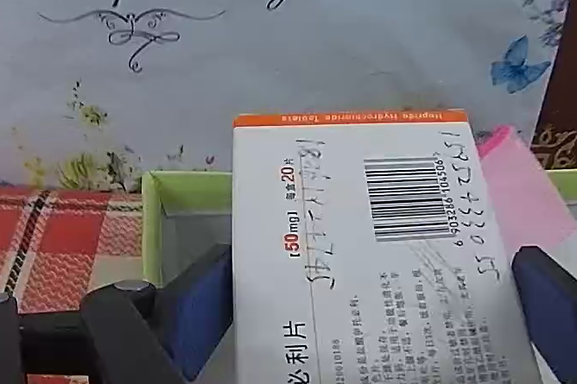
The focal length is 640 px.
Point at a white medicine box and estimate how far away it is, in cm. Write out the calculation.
Pixel: (375, 258)
Endpoints: (233, 278), (511, 274)
Size in the image = √((511 − 233)² + (278 − 274)²) = 278 px
Physical size ≈ 6.1 cm
Depth = focal length × physical size ÷ size in the image = 640 × 6.1 ÷ 278 = 14.0 cm
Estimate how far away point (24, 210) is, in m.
0.32
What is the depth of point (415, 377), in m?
0.12
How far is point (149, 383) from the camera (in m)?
0.07
